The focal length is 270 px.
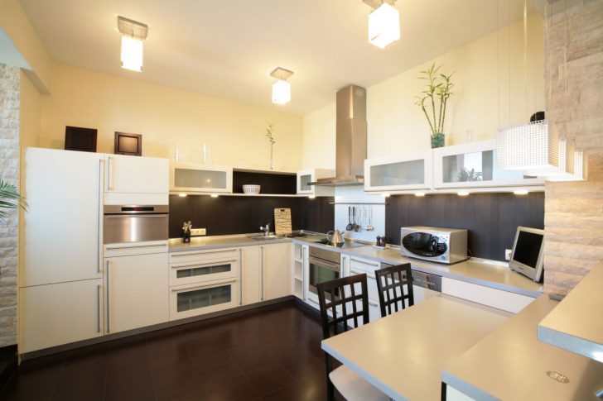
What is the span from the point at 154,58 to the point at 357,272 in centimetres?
304

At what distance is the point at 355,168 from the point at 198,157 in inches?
83.6

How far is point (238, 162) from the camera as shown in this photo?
4.05 meters

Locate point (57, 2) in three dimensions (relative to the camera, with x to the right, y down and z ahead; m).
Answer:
(-1.80, -1.46, 2.02)

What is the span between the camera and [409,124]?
303cm

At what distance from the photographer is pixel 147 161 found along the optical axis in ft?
9.48

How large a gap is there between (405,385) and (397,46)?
8.79 ft

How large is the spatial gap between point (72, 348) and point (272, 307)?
2.06m

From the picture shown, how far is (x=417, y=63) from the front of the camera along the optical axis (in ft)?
9.41

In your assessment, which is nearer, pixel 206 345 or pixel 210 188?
pixel 206 345

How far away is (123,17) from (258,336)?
10.1 feet

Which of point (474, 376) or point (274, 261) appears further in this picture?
point (274, 261)

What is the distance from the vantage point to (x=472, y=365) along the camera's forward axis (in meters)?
0.84

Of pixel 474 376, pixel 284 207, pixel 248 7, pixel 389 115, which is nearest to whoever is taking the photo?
pixel 474 376

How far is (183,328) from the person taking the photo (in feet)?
9.90

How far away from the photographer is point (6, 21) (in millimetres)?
1828

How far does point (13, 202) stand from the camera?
229 centimetres

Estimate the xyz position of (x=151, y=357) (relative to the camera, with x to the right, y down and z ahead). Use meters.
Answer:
(-1.35, 1.41, 2.46)

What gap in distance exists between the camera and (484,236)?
241 cm

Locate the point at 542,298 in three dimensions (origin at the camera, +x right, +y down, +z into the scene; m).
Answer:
(1.37, 0.56, 1.56)

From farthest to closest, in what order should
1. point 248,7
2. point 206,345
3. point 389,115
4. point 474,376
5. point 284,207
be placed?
point 284,207 → point 389,115 → point 206,345 → point 248,7 → point 474,376

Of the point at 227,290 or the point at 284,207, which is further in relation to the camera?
the point at 284,207

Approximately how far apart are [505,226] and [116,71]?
4.24 m
